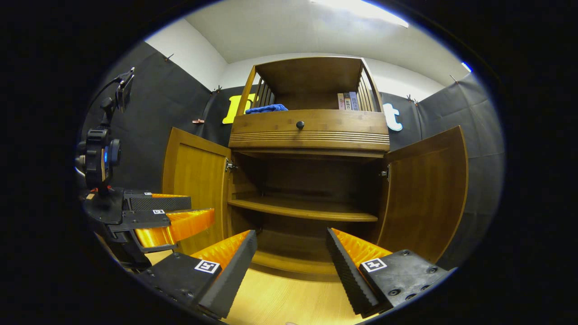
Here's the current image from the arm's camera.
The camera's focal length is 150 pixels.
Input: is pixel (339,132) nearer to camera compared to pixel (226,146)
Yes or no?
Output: Yes
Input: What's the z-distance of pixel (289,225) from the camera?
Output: 779 mm
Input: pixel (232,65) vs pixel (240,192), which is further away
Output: Pixel (232,65)
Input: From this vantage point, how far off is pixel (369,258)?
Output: 71 mm
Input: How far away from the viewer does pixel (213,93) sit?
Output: 1182 mm
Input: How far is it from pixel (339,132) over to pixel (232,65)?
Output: 2657 mm
